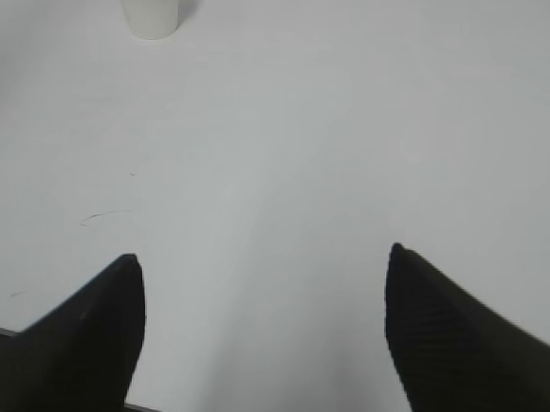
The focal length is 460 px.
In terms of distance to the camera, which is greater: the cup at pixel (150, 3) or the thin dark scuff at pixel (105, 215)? The cup
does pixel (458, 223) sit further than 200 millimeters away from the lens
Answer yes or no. Yes
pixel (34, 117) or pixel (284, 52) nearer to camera Pixel (34, 117)
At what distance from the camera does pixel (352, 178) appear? 420 millimeters
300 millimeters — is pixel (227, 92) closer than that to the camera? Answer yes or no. No
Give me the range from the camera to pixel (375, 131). 457 millimeters
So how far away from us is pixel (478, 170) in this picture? 441 millimeters
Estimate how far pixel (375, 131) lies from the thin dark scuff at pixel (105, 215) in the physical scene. 262 millimeters
